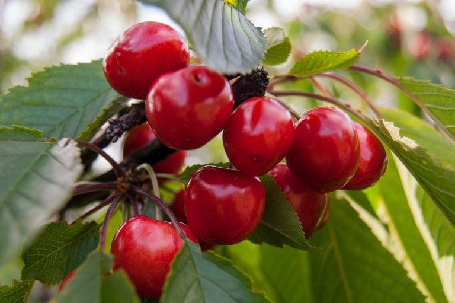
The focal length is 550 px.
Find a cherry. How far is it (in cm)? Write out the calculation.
Location: (189, 107)
Edge pixels: (153, 130), (228, 82)
Size in pixels = sqrt((228 - 153)^2 + (130 - 82)^2) = 89 px
Real size: about 2.2 cm
Distance from the camera = focal length * real size / size in pixels = 550 * 2.2 / 89 = 13.6 cm
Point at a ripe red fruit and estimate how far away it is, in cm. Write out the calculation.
Location: (144, 57)
Edge pixels: (107, 80), (180, 34)
Size in pixels = sqrt((180 - 107)^2 + (80 - 34)^2) = 86 px
Real size: about 2.4 cm
Distance from the camera = focal length * real size / size in pixels = 550 * 2.4 / 86 = 15.3 cm
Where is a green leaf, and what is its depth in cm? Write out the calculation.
Location: (58, 251)
Edge pixels: (21, 276), (99, 224)
Size in pixels = sqrt((99 - 21)^2 + (276 - 224)^2) = 94 px
Real size: about 2.8 cm
Distance from the camera = focal length * real size / size in pixels = 550 * 2.8 / 94 = 16.4 cm
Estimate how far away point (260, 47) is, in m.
0.147
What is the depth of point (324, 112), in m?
0.151
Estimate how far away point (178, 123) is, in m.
0.134
